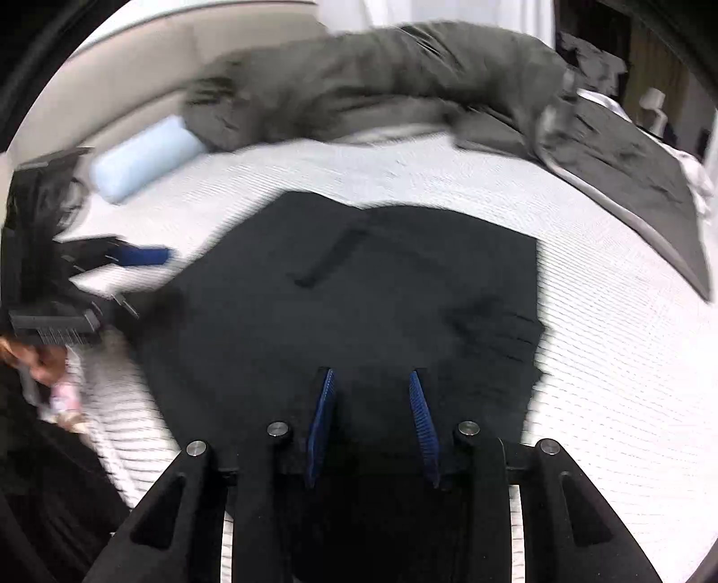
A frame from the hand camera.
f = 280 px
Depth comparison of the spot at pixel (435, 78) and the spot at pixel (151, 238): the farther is the spot at pixel (435, 78).
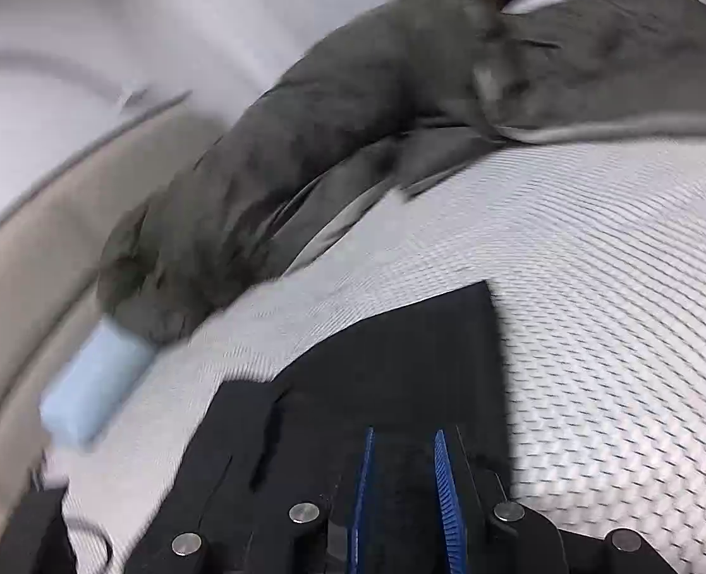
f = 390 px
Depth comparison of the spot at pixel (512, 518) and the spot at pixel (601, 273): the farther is the spot at pixel (601, 273).
